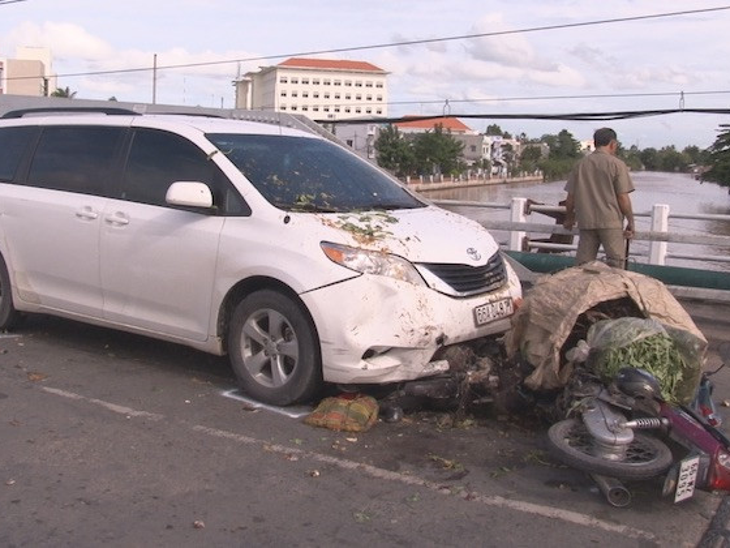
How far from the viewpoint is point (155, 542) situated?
11.8 feet

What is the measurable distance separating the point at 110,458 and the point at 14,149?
358 cm

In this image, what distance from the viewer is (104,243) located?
6136mm

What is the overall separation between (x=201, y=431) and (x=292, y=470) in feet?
2.60

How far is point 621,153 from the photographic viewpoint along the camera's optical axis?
9.45 m

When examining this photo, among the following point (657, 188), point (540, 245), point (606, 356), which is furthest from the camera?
point (657, 188)

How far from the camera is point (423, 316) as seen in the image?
5.06 meters

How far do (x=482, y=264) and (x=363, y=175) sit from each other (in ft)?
4.48

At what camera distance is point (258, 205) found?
5.47 metres

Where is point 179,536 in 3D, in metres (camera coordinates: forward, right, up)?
(3.65, -0.79, -1.12)

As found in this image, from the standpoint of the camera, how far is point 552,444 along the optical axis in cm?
425

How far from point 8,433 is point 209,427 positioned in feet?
3.66

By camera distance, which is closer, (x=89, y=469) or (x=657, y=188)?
(x=89, y=469)

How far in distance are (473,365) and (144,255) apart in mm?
2384

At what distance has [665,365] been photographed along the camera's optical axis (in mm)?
4648

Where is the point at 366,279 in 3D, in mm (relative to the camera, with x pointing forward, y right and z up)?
(4996, 11, -34)

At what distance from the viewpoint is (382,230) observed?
5329mm

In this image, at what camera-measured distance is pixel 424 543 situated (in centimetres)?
366

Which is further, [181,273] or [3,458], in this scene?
[181,273]

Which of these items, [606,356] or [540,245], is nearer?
[606,356]

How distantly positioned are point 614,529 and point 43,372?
411 centimetres

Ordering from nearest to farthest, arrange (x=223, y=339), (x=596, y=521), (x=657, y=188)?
1. (x=596, y=521)
2. (x=223, y=339)
3. (x=657, y=188)

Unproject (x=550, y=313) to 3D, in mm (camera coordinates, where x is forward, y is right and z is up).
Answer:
(5267, 1141, -244)
